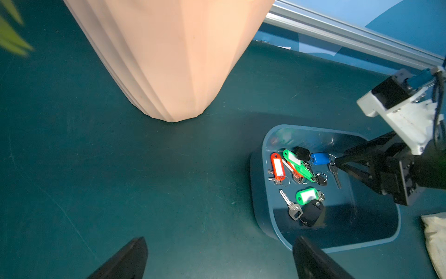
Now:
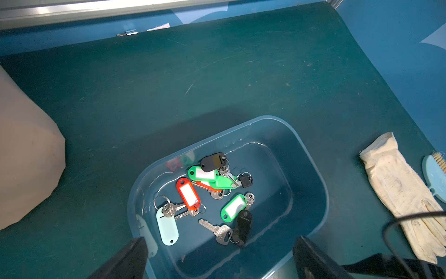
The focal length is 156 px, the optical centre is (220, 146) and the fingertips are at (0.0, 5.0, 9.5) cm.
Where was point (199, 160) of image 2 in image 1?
[292, 147]
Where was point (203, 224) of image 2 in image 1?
[282, 194]
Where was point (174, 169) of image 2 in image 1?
[273, 142]
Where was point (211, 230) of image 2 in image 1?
[287, 202]
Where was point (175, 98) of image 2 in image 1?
[284, 97]
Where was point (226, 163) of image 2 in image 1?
[310, 160]
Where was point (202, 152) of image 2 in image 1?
[296, 142]
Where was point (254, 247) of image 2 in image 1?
[316, 234]
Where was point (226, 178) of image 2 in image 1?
[307, 171]
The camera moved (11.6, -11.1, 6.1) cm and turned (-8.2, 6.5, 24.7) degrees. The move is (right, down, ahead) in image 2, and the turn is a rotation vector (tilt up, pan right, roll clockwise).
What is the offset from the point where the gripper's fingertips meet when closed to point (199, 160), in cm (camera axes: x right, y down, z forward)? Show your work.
Same point in image 1: (292, 147)
Lens distortion: small
Without the rotation = (292, 147) rotated by (8.2, -6.5, -24.7) degrees = (263, 100)
Shift in x = 263 − 199 = 64 px
Pixels from centre = 263 − 220 = 43 px
Depth = (focal length × move right − pixels from centre × move ahead) ÷ shift = (156 × 11.6 − 43 × 6.1) ÷ 64 = (1809.6 − 262.3) ÷ 64 = 1547.3 ÷ 64 = 24.2 cm
Right of the camera = (x − centre x) × depth ÷ focal length = (199 − 220) × 24.2 ÷ 156 = -3.3 cm
Down from the camera = (y − centre y) × depth ÷ focal length = (160 − 146) × 24.2 ÷ 156 = 2.2 cm
From the fingertips = (right, down, depth) − fingertips = (-3.3, 2.2, 24.2) − (0.0, 5.0, 9.5) = (-3.3, -2.8, 14.7) cm
Between the fingers? no
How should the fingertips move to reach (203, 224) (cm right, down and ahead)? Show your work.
Same point in image 1: (282, 194)
Lens distortion: small
Without the rotation = (282, 194) rotated by (8.2, -6.5, -24.7) degrees = (270, 145)
Shift in y = 145 − 224 = -79 px
Pixels from centre = 145 − 146 = -1 px
Depth = (focal length × move down − pixels from centre × move ahead) ÷ shift = (156 × (-11.1) − (-1) × 6.1) ÷ (-79) = (-1731.6 − (-6.1)) ÷ (-79) = -1725.5 ÷ (-79) = 21.8 cm
Right of the camera ≈ -2.4 cm
Down from the camera ≈ 10.2 cm
From the fingertips = (right, down, depth) − fingertips = (-2.4, 10.2, 21.8) − (0.0, 5.0, 9.5) = (-2.4, 5.2, 12.3) cm
Between the fingers? no
